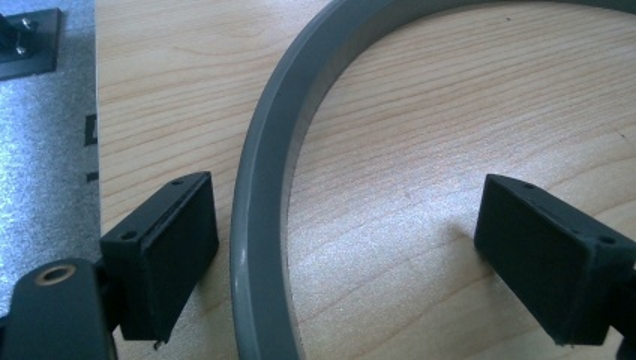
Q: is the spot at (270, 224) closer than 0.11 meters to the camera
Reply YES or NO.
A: YES
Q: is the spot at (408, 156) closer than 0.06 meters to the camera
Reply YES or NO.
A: NO
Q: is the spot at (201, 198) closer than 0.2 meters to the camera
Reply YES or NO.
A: YES
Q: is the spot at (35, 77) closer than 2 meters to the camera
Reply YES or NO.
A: YES
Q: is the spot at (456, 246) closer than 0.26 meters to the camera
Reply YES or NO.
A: YES
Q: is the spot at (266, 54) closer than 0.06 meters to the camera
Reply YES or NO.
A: NO
